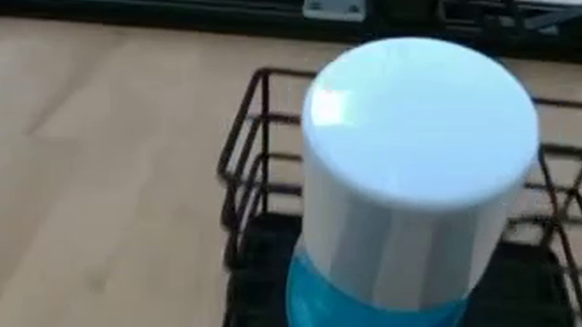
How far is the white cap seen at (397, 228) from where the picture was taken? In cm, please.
5.3

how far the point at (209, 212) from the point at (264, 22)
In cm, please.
21.3

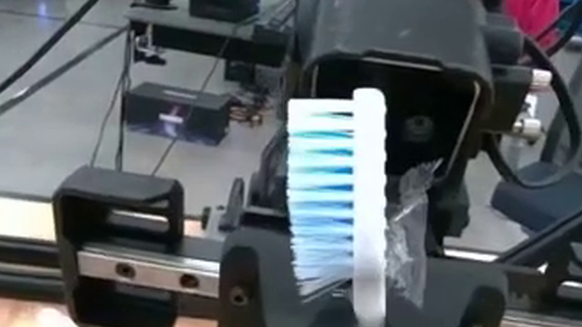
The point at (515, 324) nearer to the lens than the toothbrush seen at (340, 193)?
no

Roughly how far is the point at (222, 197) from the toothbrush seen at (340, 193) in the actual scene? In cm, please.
253.4

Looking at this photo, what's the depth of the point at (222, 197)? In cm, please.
260.9

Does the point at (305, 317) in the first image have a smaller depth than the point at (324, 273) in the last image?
yes

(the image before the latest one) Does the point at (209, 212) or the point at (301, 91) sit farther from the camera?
point at (301, 91)

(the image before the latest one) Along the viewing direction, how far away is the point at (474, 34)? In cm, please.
46.0

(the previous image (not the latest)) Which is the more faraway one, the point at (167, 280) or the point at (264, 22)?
point at (264, 22)

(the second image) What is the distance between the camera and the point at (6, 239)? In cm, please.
55.4

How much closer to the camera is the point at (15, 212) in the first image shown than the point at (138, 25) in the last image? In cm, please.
81.6

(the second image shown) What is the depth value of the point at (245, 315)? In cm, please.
16.3

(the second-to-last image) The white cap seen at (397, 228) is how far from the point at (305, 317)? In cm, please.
2.5

